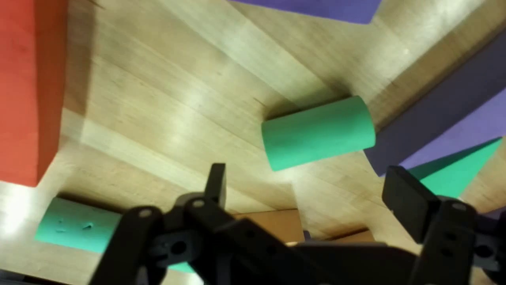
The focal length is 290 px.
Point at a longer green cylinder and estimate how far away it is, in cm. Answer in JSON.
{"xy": [78, 223], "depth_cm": 25.6}
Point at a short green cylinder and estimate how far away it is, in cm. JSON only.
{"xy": [318, 132], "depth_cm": 19.7}
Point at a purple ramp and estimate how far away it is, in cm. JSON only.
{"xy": [431, 111], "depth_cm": 20.8}
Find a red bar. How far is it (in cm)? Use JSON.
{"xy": [23, 91], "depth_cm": 15.8}
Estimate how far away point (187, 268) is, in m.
0.301
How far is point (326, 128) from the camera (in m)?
0.196
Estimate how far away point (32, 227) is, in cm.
29.7
